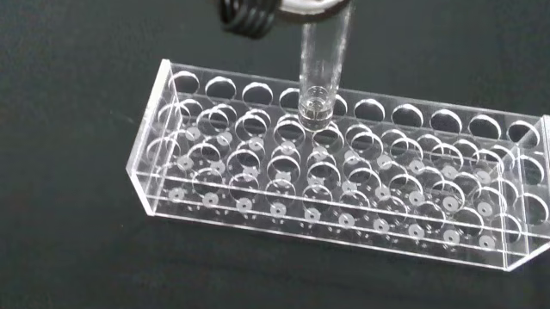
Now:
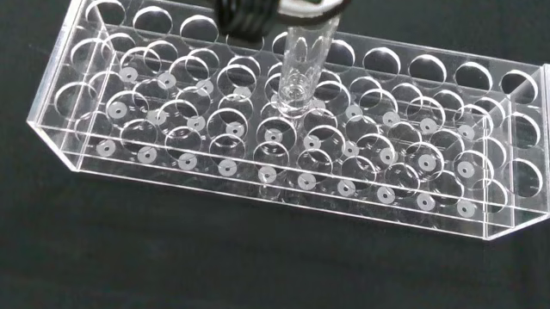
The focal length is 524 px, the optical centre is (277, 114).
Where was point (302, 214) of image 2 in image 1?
[344, 250]
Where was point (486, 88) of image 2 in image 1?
[496, 137]
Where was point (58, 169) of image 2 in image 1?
[137, 214]
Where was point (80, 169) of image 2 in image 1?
[155, 212]
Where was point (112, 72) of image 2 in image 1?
[182, 131]
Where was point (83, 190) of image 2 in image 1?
[159, 230]
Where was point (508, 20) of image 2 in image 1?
[513, 80]
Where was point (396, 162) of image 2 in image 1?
[424, 201]
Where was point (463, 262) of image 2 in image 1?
[488, 290]
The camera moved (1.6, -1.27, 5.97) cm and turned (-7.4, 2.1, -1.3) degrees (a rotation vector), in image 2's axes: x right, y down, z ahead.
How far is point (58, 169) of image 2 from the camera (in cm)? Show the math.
Match in image 1: (137, 214)
Lens distortion: small
With the camera's turn undone = (137, 214) rotated by (7.4, -2.1, 1.3) degrees = (117, 142)
Shift in x = 117 - 58 = 59 px
Pixels from centre = 117 - 277 = -160 px
Depth = (focal length · move right - pixels from centre · move ahead) / shift = (524 · 1.6 - (-160) · 5.97) / 59 = (838.4 - (-955.2)) / 59 = 1793.6 / 59 = 30.4 cm
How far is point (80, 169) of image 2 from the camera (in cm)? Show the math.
Match in image 1: (155, 212)
Lens distortion: small
With the camera's turn undone = (155, 212) rotated by (7.4, -2.1, 1.3) degrees = (135, 141)
Shift in x = 135 - 80 = 55 px
Pixels from centre = 135 - 277 = -142 px
Depth = (focal length · move right - pixels from centre · move ahead) / shift = (524 · 1.6 - (-142) · 5.97) / 55 = (838.4 - (-847.74)) / 55 = 1686.14 / 55 = 30.7 cm
